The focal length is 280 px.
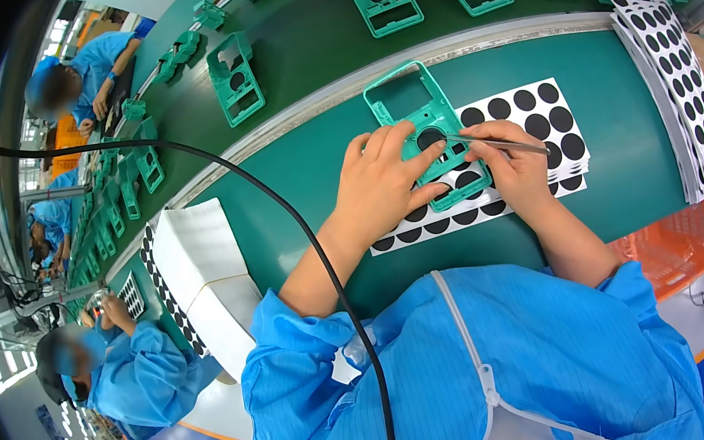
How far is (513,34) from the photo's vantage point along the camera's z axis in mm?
276

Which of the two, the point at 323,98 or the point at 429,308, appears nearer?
the point at 429,308

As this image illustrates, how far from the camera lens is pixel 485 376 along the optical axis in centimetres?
16.3

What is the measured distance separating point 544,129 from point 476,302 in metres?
0.23

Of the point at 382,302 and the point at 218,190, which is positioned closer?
the point at 382,302

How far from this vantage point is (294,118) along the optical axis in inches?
16.11

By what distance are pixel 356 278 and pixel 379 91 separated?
0.26 m

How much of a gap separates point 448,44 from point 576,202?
0.27 m

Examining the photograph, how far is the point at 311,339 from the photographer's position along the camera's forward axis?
268mm

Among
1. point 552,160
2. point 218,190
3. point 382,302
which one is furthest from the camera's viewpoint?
point 218,190

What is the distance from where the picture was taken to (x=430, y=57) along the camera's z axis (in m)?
0.32

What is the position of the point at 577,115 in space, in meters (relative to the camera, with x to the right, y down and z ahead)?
(0.276, -0.143, 0.250)

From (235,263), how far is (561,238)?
1.531ft

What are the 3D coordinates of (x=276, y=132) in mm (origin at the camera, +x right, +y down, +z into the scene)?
(-124, -141, 423)

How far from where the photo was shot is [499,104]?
0.951ft

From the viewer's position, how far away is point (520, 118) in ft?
0.92

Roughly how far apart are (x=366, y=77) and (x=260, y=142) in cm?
19.8

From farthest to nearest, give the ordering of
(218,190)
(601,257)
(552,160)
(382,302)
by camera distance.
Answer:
(218,190) → (382,302) → (552,160) → (601,257)

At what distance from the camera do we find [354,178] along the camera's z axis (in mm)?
294

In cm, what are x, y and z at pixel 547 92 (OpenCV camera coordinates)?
(23.7, -17.0, 26.3)

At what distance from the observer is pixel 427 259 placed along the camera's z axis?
0.35m

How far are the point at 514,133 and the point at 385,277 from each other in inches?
9.60
